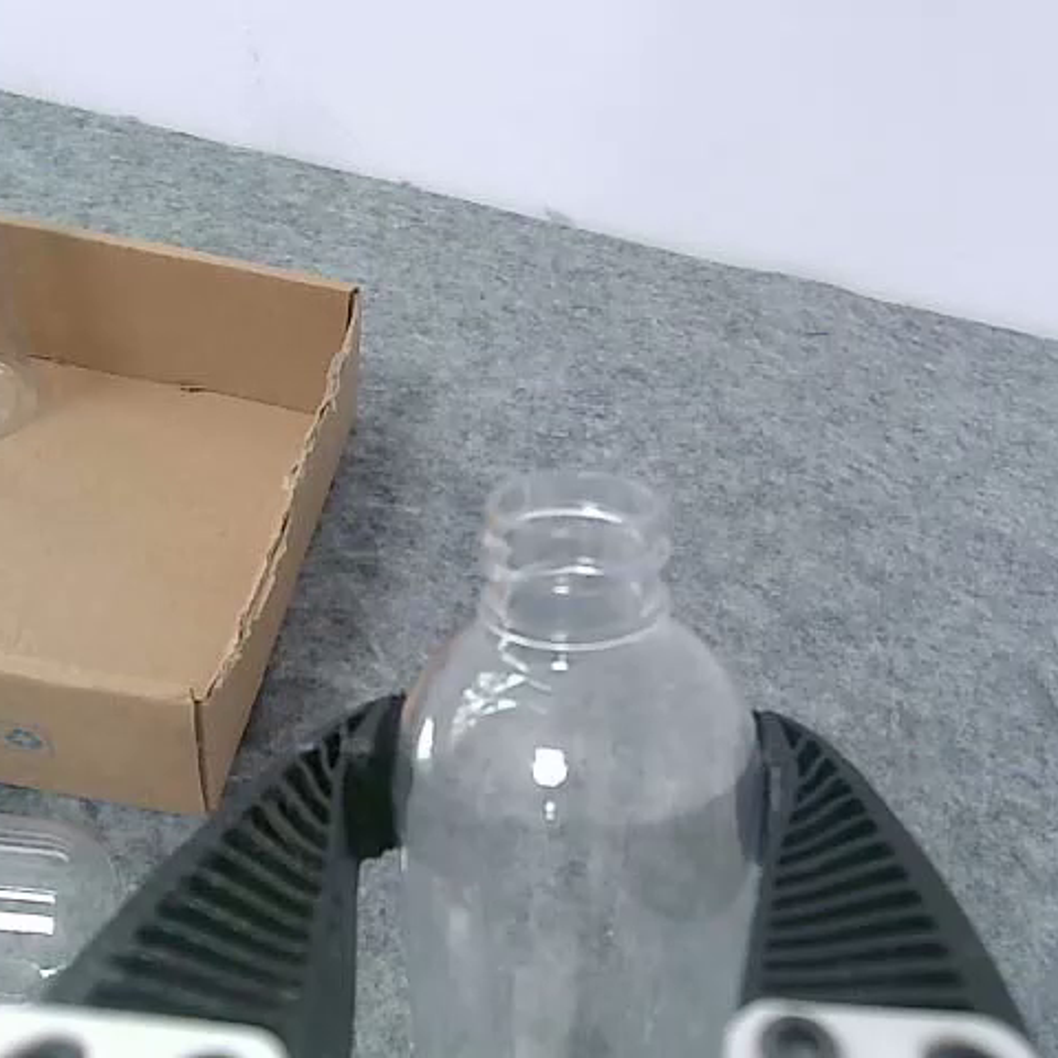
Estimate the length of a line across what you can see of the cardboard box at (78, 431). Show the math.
Real size ≈ 14.7 cm
Edge pixels: (23, 782), (109, 238)
Size in the image = √((109 - 23)² + (782 - 238)²) = 551 px
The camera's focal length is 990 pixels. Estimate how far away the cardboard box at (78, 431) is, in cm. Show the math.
Depth = focal length · real size / size in the image = 990 · 14.7 / 551 = 26.4 cm
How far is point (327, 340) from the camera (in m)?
0.29
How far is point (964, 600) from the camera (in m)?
0.31
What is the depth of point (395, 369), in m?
0.33
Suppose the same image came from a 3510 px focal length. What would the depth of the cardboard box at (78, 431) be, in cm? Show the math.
Depth = focal length · real size / size in the image = 3510 · 14.7 / 551 = 93.6 cm
